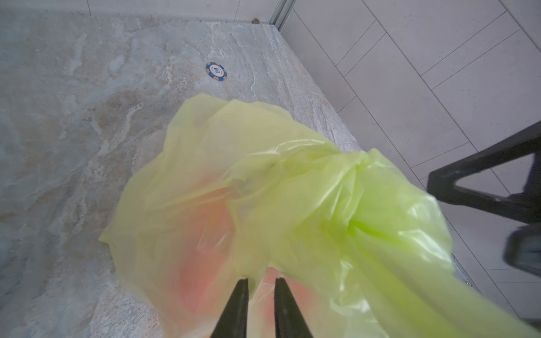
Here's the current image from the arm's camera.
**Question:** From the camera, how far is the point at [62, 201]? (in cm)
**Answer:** Approx. 18.5 centimetres.

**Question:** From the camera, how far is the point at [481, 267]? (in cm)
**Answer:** Approx. 48.5 centimetres.

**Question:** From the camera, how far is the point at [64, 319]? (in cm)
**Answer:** Approx. 15.9 centimetres.

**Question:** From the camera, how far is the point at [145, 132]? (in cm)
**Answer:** Approx. 24.8 centimetres.

